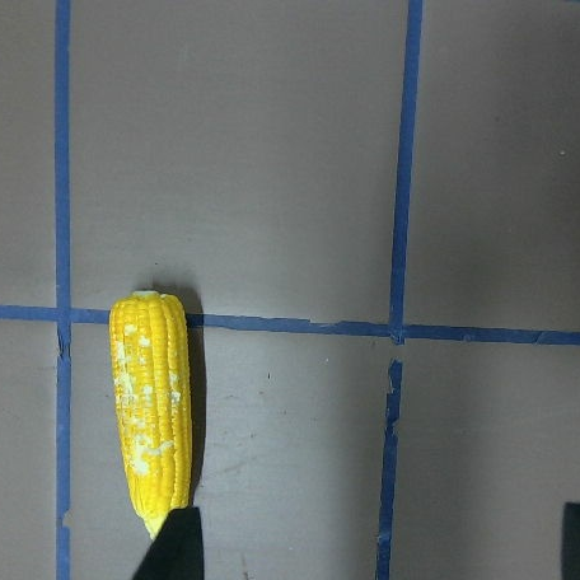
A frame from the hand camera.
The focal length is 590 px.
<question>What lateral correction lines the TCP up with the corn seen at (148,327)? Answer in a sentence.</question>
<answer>The TCP must translate sideways to align with the corn seen at (148,327), by 13.2 cm left.</answer>
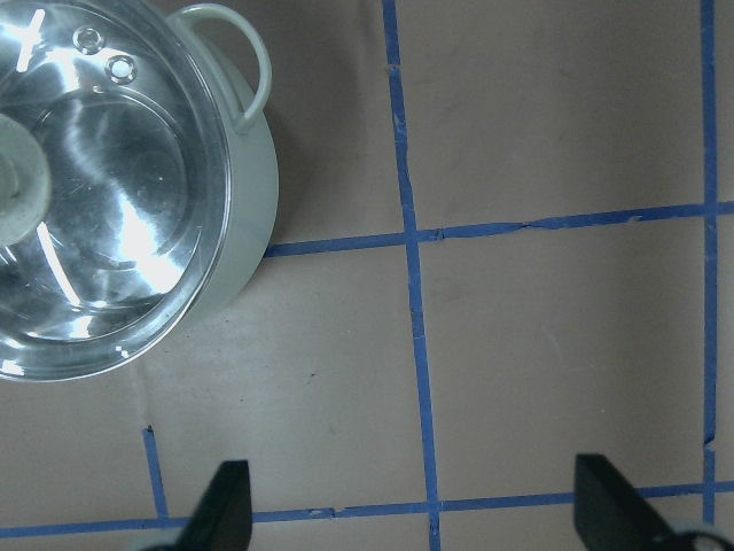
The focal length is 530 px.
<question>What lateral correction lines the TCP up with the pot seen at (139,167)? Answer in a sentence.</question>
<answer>The TCP must translate sideways to align with the pot seen at (139,167), by 18.1 cm left.</answer>
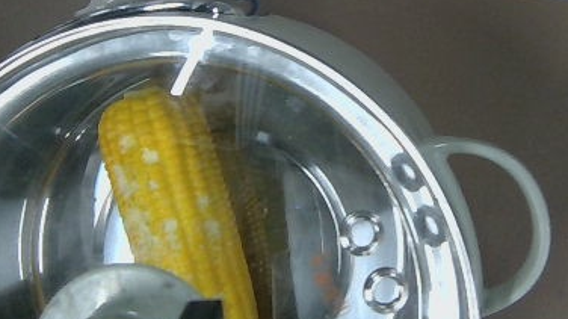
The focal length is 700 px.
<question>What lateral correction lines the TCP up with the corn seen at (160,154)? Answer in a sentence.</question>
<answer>The TCP must translate sideways to align with the corn seen at (160,154), by 10.0 cm left.</answer>
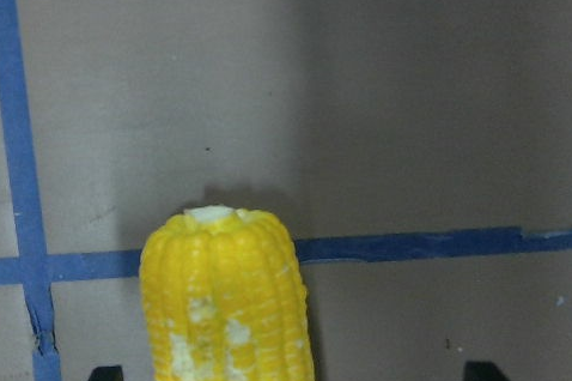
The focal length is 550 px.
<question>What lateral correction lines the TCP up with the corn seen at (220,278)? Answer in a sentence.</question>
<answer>The TCP must translate sideways to align with the corn seen at (220,278), by 2.0 cm left.</answer>
